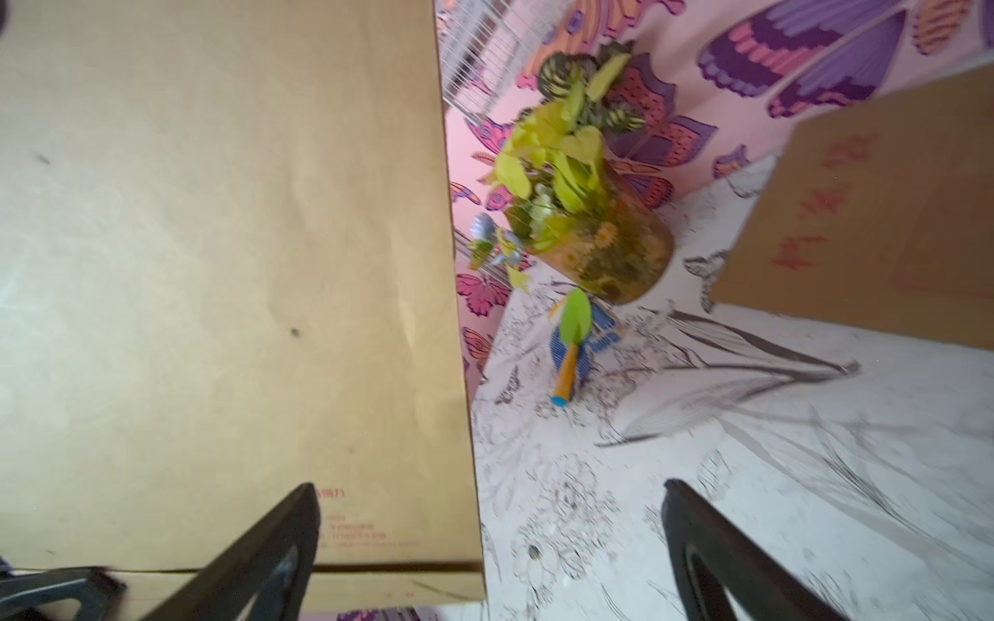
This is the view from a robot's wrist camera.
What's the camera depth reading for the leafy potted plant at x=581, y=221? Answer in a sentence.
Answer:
It's about 47.8 centimetres away.
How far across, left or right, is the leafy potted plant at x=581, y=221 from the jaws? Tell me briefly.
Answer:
About 12.4 centimetres right.
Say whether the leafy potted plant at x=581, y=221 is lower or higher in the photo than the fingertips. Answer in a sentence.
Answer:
In the photo, the leafy potted plant at x=581, y=221 appears higher than the fingertips.
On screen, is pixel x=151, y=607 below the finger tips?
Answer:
Yes.
